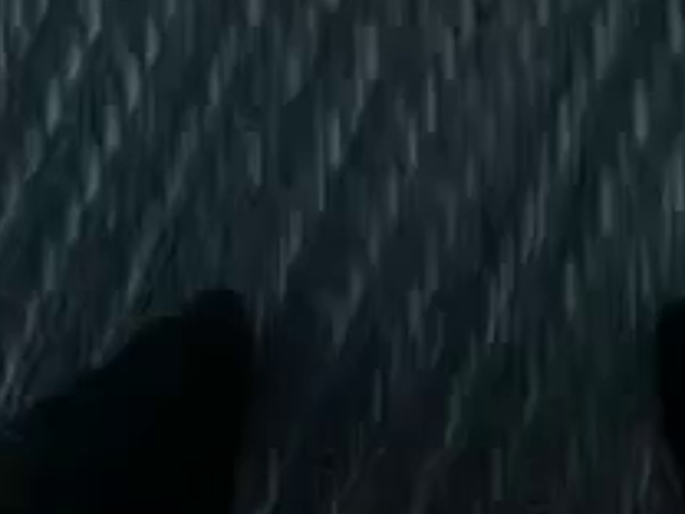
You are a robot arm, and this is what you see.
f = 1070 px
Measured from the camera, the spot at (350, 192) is 0.112 m away.
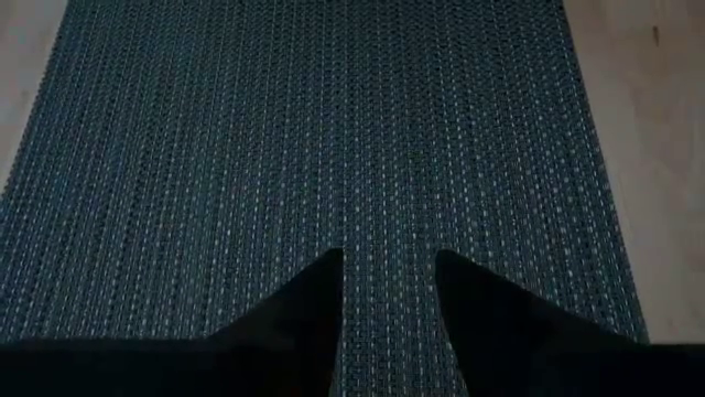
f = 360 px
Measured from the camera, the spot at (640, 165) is 0.177 m away.
